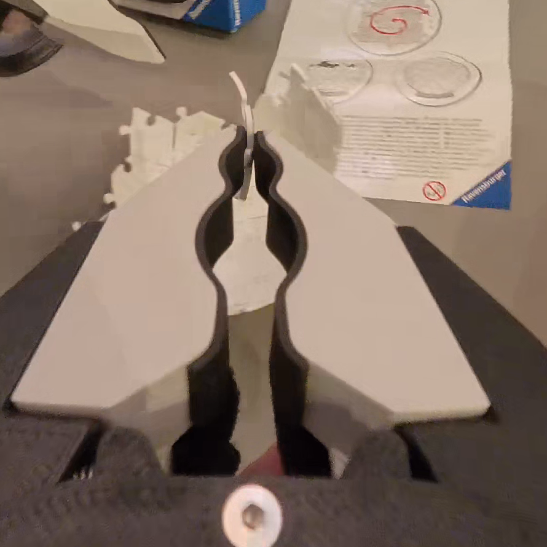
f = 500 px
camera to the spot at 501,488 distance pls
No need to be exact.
Approximately 6 cm.
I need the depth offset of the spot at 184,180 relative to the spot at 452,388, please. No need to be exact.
Approximately 3 cm.
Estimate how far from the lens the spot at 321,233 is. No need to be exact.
Approximately 9 cm.
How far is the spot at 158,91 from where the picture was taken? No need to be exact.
Approximately 34 cm.
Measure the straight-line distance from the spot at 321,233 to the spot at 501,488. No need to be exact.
Approximately 5 cm.
